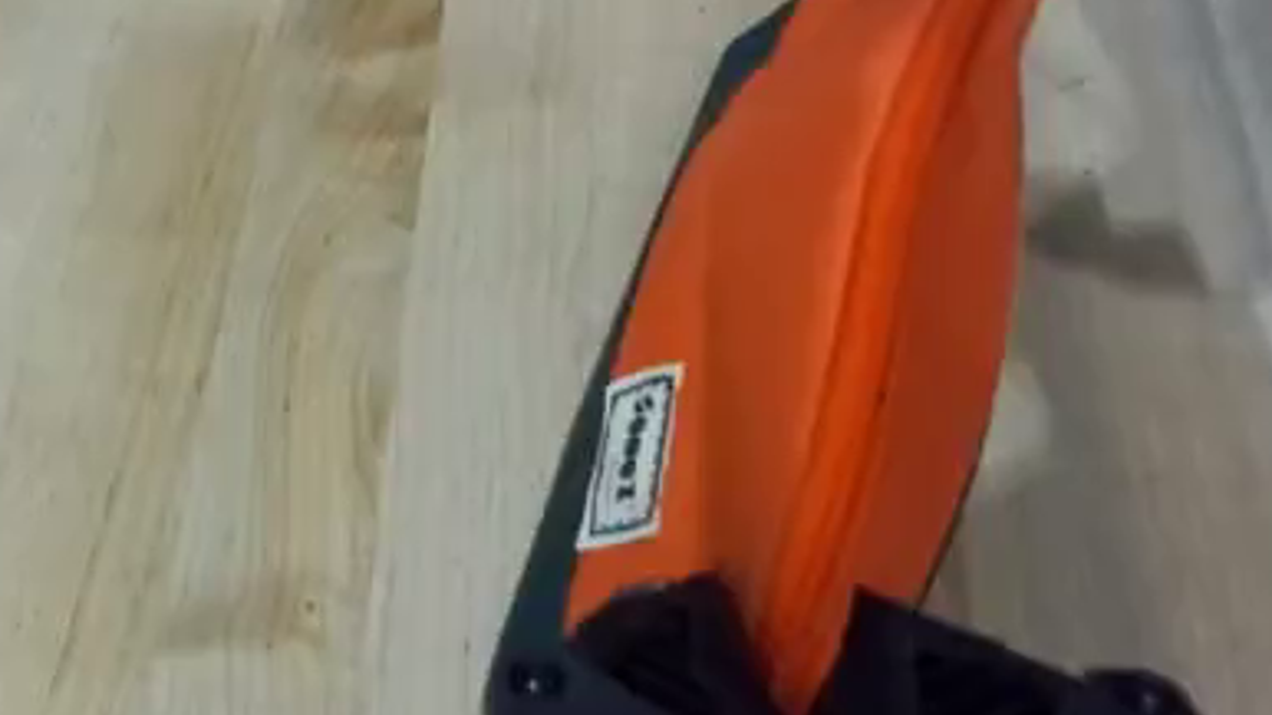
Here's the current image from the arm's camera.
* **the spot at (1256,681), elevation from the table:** 0.0 centimeters
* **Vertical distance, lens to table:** 25.2 centimeters
